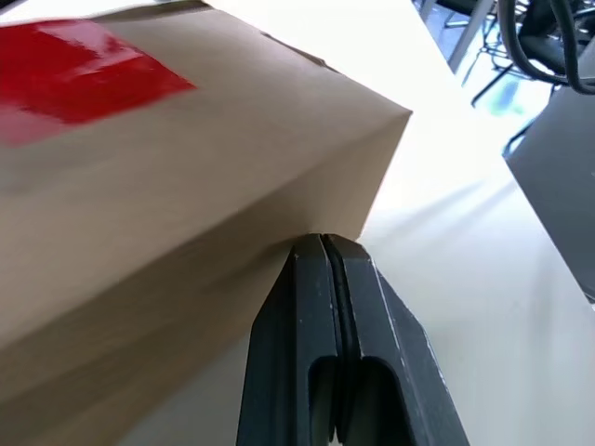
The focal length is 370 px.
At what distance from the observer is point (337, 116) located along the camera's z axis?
0.10 m

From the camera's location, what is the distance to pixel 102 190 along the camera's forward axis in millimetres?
67

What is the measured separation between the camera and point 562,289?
168mm

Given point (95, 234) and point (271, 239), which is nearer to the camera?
point (95, 234)

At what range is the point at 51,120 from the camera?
80 mm

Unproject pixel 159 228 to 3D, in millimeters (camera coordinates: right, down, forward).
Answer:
(-24, 1, 65)

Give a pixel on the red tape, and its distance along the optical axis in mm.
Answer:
(74, 65), 96 mm

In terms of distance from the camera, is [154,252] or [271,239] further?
[271,239]

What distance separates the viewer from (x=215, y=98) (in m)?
0.10

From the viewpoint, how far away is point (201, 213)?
68 mm

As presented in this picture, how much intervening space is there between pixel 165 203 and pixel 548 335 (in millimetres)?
159

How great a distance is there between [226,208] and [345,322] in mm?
30

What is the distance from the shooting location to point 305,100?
98 mm

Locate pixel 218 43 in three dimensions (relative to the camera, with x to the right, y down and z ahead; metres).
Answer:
(-0.025, -0.059, 0.118)

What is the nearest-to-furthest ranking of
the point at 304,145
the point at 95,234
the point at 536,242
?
the point at 95,234, the point at 304,145, the point at 536,242

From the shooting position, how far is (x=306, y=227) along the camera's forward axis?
9.6 cm

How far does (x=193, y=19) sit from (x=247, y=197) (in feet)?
0.30
